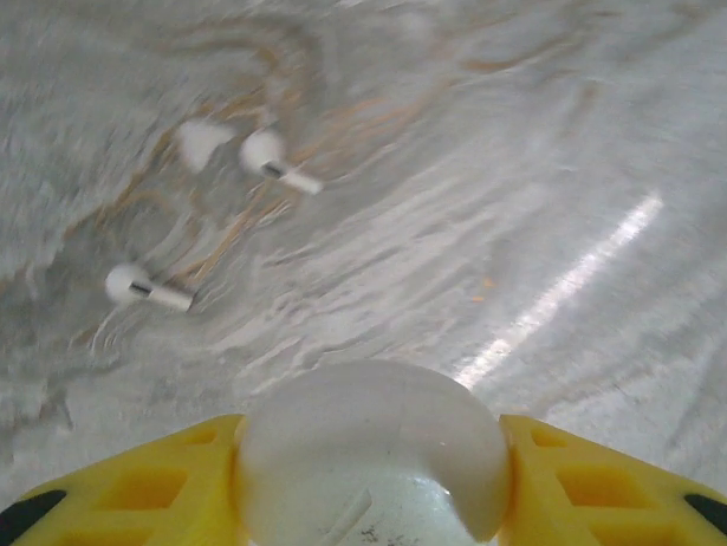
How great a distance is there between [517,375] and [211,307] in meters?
0.13

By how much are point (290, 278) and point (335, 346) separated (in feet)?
0.11

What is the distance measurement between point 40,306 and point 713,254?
282 mm

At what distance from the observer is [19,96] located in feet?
0.57

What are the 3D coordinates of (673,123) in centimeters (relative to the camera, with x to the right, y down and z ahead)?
(12.4, -6.0, 18.3)

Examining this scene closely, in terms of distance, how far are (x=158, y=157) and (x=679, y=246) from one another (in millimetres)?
215

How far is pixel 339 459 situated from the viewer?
2.70 inches

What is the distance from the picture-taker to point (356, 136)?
0.18m

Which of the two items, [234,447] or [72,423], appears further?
[72,423]

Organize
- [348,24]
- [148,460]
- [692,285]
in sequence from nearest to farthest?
[148,460]
[348,24]
[692,285]

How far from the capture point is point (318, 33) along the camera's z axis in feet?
0.57

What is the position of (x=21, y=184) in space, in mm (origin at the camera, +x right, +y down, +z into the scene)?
(-134, -35, 181)

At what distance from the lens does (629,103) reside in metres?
0.18

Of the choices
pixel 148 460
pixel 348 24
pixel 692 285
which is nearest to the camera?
pixel 148 460

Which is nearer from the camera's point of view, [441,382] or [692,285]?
[441,382]

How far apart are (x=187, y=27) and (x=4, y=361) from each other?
0.16 meters

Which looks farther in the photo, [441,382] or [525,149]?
[525,149]

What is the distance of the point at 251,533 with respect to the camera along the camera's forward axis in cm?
7.3

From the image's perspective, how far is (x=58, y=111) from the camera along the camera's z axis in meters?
0.18

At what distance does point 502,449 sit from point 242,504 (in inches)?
1.65

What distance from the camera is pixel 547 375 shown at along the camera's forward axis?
0.660 ft

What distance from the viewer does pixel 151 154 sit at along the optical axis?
0.591 feet

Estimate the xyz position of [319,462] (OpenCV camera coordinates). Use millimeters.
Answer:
(-7, 28, 69)
